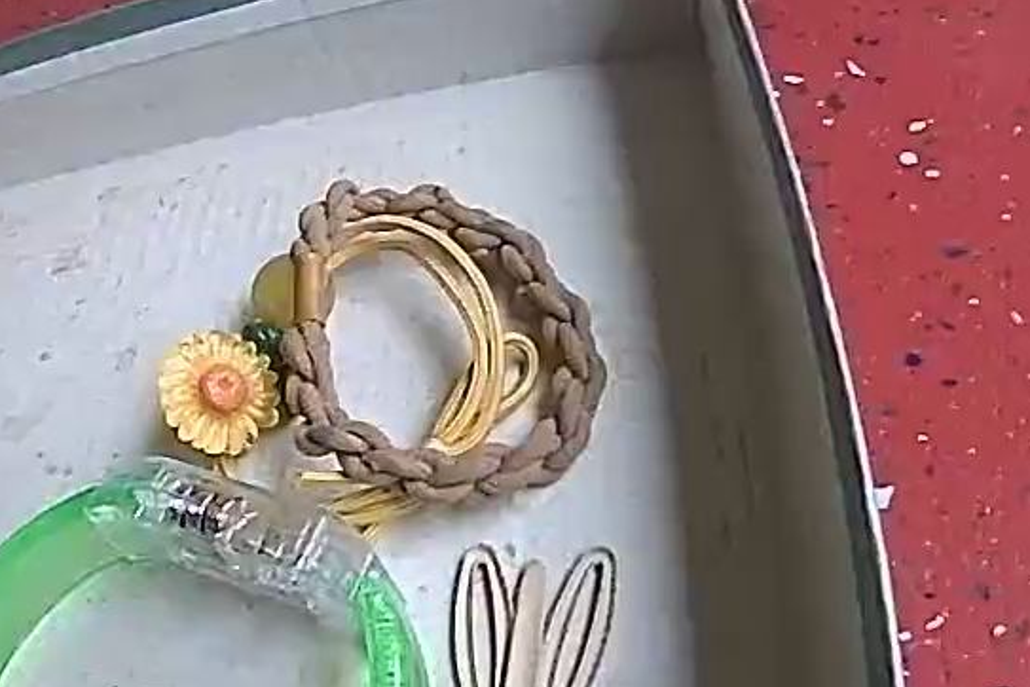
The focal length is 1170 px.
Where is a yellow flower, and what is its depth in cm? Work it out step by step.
Position in the image: (211, 389)
Edge pixels: (173, 350), (257, 435)
Apparent size = sqrt((257 - 173)^2 + (435 - 350)^2) = 120 px
Actual size ≈ 1.8 cm
Depth = focal length * actual size / apparent size = 1170 * 1.8 / 120 = 17.6 cm
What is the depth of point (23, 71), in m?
0.224
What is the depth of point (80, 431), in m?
0.196
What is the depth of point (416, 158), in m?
0.209
